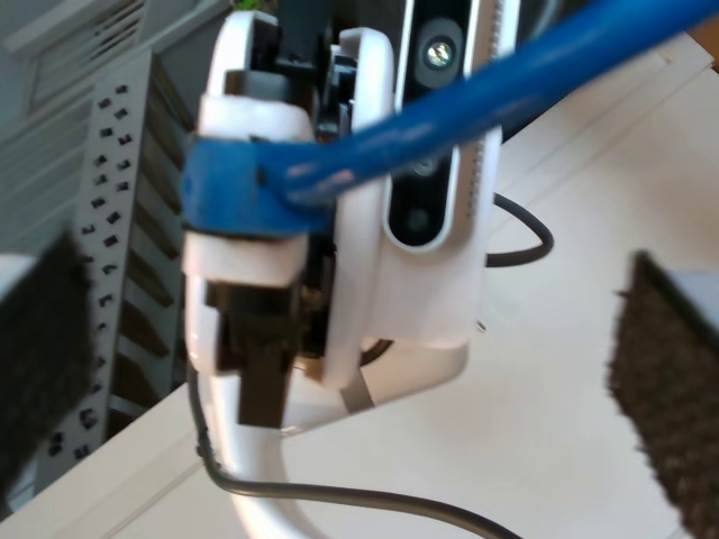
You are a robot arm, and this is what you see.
Question: Find the real distance, not the image one, between the spot at (x=70, y=110) and the spot at (x=455, y=476). I need it in m.
Answer: That's roughly 2.97 meters.

Question: Please verify whether the lens is less than 3 meters from the spot at (x=544, y=451). Yes or no?
Answer: yes

Question: How far apart, point to point, are the spot at (x=164, y=492) and the spot at (x=543, y=357) (m)?
Answer: Looks like 0.80 meters.

Question: Give the depth of the spot at (x=586, y=344) relative to the camera. I need it in m.
Answer: 1.43 meters or so.

Question: For the log: distance between the spot at (x=544, y=451) and the spot at (x=675, y=167) (m)?
Answer: It comes to 0.75 meters.

Question: How far away from the viewer does the spot at (x=543, y=357) sit (m)?
Answer: It's about 1.42 meters away.

Question: Say the depth of the spot at (x=164, y=492). I need it in m.
Answer: Approximately 1.34 meters.

Question: Of the spot at (x=70, y=110) and the spot at (x=455, y=476), which is a longer way from the camera?
Answer: The spot at (x=70, y=110) is the more distant one.

